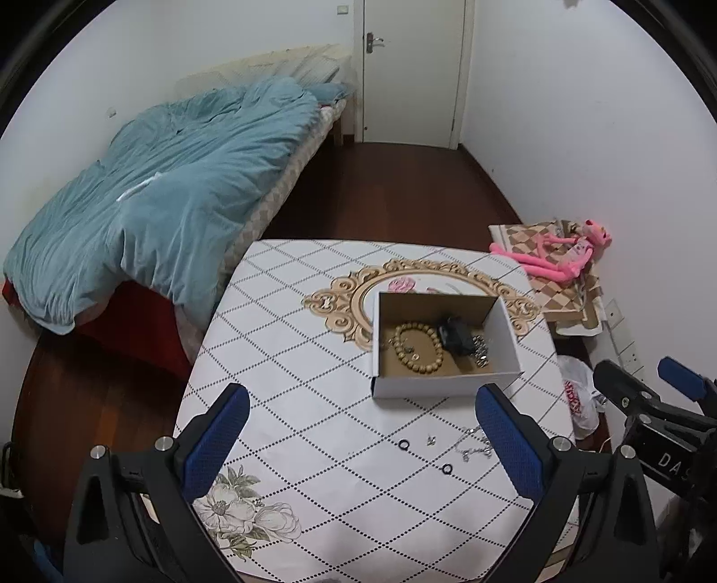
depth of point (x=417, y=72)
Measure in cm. 160.0 cm, roughly.
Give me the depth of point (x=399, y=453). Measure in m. Somewhere near 0.292 m.
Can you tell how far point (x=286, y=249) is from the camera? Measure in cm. 52.0 cm or so.
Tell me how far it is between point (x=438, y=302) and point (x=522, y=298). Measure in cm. roughly 20.7 cm
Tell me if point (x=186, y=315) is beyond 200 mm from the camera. Yes
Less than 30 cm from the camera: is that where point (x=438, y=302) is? No
